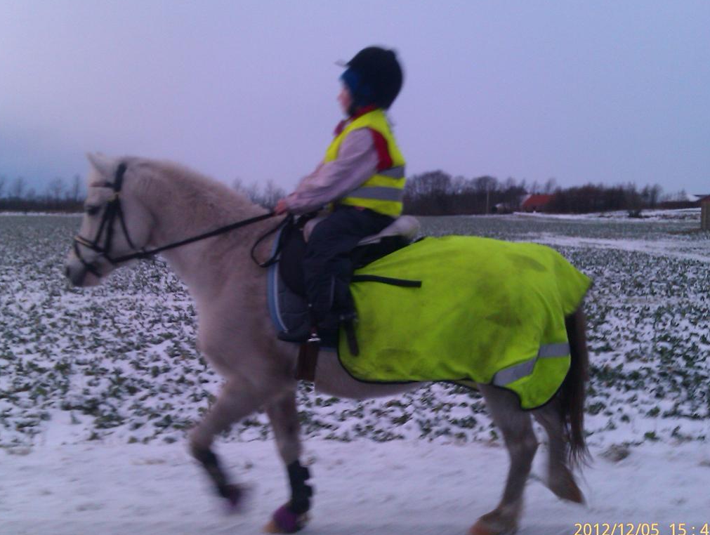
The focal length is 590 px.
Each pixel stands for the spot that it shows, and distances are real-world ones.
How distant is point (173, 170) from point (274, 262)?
0.95 meters

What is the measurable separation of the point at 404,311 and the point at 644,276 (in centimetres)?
1554

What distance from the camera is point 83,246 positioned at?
3.73 m

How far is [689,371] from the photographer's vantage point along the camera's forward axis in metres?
7.31

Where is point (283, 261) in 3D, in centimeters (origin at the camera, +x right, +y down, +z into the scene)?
(-43, -4, 352)

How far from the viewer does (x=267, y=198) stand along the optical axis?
17.8ft

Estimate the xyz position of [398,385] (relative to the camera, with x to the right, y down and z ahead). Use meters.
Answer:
(0.26, 0.70, 3.55)

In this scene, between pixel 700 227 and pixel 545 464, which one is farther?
pixel 700 227

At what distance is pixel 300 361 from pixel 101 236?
4.98 feet

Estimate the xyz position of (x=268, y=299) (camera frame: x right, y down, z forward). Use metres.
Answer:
(-0.51, 0.19, 3.49)

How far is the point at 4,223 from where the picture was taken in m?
40.9

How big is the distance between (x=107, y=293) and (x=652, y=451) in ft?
38.3

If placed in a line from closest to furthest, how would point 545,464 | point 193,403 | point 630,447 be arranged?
1. point 545,464
2. point 630,447
3. point 193,403

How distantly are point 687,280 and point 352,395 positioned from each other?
1503cm

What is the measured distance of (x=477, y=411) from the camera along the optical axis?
611 centimetres

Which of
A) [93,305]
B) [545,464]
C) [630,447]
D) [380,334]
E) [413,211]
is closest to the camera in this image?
[380,334]

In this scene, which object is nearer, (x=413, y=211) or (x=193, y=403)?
(x=193, y=403)

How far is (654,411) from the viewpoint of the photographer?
19.3 feet

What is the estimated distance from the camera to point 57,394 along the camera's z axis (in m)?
6.37

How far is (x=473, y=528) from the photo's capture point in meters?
3.69

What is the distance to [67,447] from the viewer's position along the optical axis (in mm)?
5063

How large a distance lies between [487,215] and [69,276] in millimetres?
78491

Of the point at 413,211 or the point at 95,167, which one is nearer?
the point at 95,167
